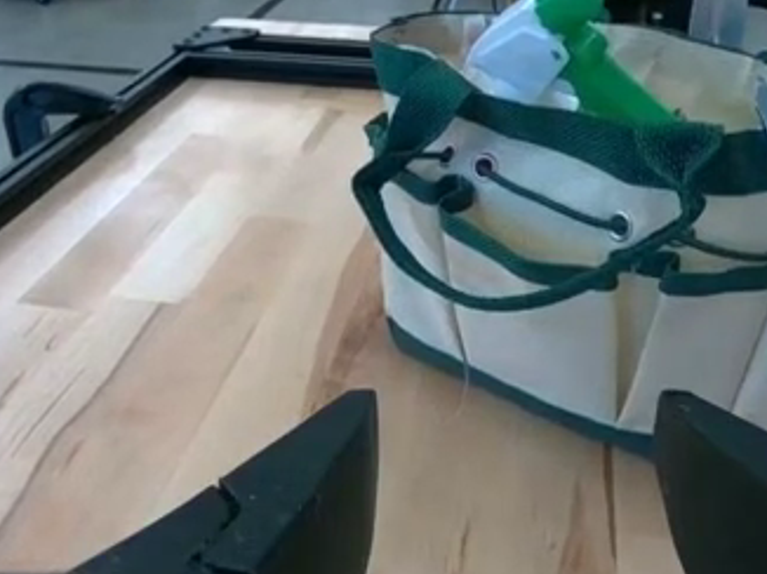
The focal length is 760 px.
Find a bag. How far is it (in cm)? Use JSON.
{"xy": [598, 281], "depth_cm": 26.1}
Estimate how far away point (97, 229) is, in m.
0.47
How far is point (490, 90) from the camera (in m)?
0.26
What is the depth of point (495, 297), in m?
0.29
